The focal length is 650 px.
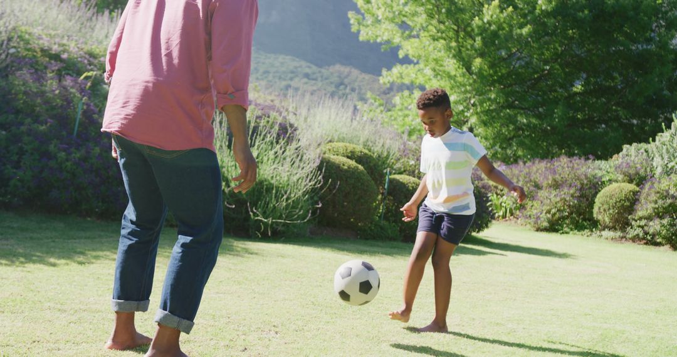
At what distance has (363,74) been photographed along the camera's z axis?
169 ft

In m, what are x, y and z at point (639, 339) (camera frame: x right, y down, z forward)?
(1.93, 1.04, 4.15)

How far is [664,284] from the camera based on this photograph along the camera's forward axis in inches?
286

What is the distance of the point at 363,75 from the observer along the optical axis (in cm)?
5094

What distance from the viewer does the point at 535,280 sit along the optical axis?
22.1 ft

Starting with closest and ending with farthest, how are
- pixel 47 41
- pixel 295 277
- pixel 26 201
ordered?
1. pixel 295 277
2. pixel 26 201
3. pixel 47 41

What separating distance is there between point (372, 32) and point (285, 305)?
67.3ft

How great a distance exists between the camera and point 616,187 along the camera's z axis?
13.7 meters

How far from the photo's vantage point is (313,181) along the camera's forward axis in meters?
8.52

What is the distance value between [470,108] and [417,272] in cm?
1795

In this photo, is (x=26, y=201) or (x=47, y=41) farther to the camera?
(x=47, y=41)

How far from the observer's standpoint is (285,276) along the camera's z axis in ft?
18.4

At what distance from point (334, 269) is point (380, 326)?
2.27 metres

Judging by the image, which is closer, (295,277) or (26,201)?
(295,277)

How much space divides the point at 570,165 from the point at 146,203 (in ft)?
47.3

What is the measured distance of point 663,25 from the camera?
22.7m

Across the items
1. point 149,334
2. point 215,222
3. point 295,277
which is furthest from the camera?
point 295,277

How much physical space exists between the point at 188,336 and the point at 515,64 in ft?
67.4

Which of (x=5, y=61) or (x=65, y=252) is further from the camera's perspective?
(x=5, y=61)

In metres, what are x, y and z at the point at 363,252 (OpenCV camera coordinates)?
(0.30, 0.91, 7.96)

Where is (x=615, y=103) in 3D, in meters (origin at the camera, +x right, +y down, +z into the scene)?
(9.91, -2.68, 23.09)

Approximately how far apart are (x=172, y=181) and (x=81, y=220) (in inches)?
233

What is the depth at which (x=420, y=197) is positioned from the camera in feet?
14.7
